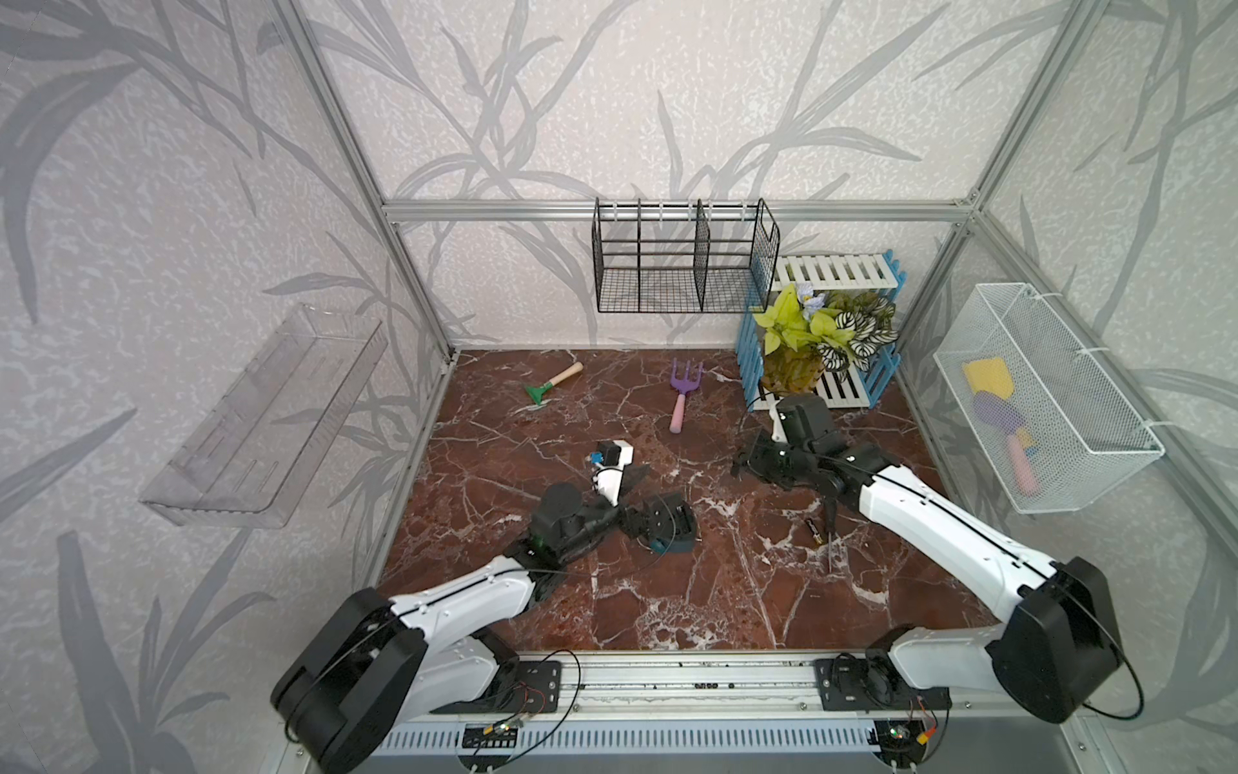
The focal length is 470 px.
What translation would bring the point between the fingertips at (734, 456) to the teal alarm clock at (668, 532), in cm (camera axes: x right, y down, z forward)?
-11.4, 14.5, 4.0
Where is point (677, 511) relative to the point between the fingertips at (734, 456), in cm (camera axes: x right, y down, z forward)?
-9.6, 11.2, 6.1
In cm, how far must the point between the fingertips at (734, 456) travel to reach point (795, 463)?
16.8
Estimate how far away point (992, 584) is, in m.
0.45
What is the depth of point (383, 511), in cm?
99.9
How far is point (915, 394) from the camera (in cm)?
119.6
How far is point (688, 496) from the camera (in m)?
0.97
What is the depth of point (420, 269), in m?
1.08
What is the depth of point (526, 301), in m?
1.16
